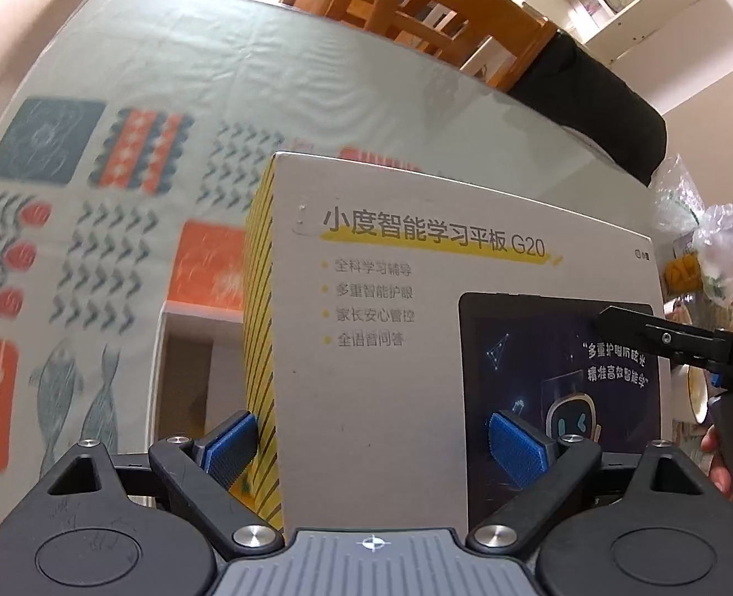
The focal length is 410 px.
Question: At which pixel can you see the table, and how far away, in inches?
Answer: column 94, row 97, 12 inches

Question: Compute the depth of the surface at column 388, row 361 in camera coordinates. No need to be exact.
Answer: Approx. 5 inches.

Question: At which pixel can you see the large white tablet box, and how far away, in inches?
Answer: column 399, row 303, 5 inches

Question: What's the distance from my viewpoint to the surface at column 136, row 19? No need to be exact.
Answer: Approx. 13 inches.

